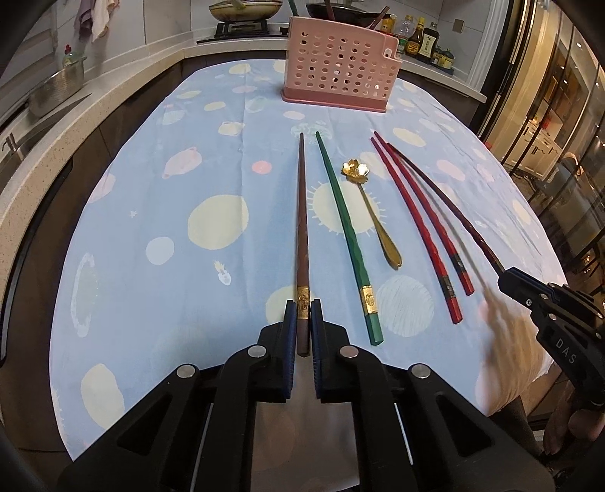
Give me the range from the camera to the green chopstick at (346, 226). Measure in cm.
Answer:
18.2
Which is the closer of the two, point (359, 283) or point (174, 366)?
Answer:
point (174, 366)
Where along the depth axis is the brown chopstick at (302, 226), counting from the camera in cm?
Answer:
17.7
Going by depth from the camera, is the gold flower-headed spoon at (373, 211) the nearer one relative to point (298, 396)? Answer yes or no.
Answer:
No
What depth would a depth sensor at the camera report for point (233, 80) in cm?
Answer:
36.5
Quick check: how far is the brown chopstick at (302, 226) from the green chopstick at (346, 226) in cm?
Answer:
3.5
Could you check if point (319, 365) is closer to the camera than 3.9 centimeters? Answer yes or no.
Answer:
No
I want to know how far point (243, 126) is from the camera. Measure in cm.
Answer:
25.6
